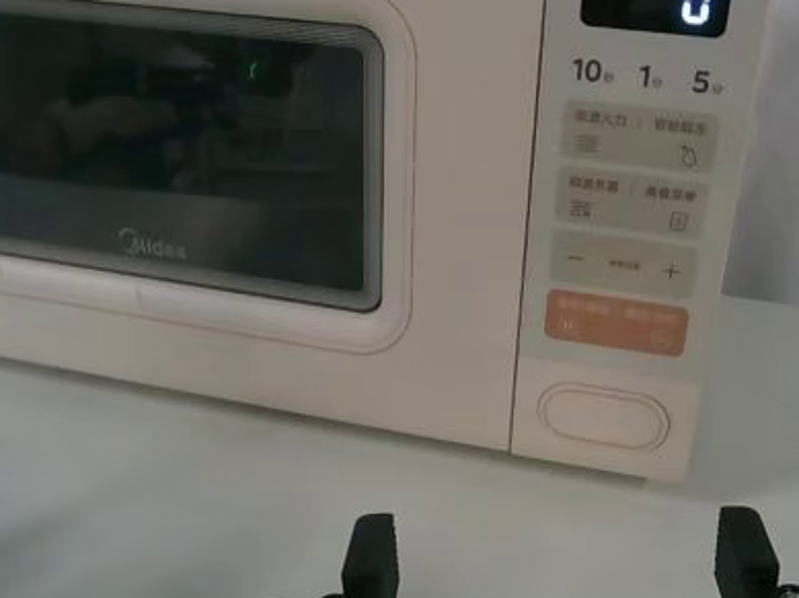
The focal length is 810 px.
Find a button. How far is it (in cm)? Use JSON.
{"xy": [604, 418], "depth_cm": 35.5}
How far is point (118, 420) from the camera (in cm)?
39.4
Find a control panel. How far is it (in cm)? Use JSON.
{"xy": [643, 181], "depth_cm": 31.3}
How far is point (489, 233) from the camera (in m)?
0.34
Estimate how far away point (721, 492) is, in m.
0.38
